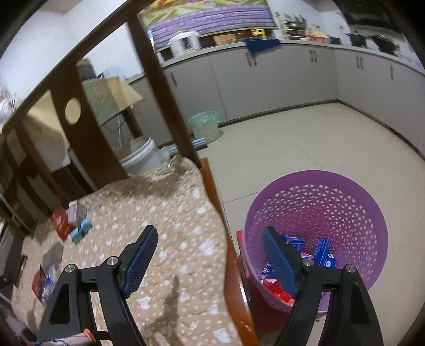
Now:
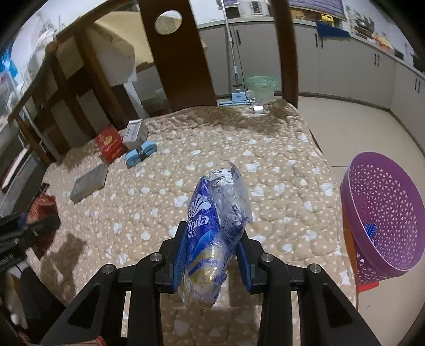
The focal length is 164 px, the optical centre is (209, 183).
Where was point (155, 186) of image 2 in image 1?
[88, 260]
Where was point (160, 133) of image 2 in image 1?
[94, 209]
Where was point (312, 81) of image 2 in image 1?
[253, 102]
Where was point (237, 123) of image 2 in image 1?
[146, 190]
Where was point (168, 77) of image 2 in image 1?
[85, 161]
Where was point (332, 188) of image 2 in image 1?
[214, 245]
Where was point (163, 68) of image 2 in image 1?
[79, 155]
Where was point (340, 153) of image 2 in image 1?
[293, 166]
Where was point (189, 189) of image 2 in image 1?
hidden
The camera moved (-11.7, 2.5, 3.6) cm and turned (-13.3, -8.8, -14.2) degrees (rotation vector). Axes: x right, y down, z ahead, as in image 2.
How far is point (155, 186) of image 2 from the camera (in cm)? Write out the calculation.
Same point in image 1: (88, 260)
Lens distortion: too large to triangulate
Depth by eye ≈ 21.0 cm
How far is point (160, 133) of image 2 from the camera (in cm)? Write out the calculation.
Same point in image 1: (94, 209)
Lens distortion: too large to triangulate
Depth by eye ≈ 30.8 cm
